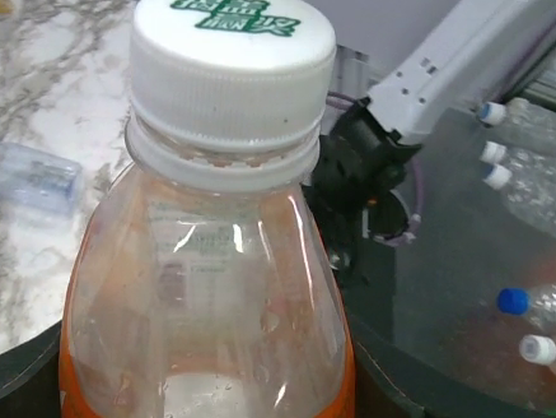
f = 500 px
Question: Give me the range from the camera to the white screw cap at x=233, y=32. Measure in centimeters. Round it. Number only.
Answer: 7

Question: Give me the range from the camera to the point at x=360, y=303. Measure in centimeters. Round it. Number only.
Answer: 56

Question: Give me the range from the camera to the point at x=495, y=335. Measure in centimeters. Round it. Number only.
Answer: 60

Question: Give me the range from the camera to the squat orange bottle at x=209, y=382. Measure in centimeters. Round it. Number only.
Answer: 8

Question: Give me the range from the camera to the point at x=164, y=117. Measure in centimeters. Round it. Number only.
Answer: 7

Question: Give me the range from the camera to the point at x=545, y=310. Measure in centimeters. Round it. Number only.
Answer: 61

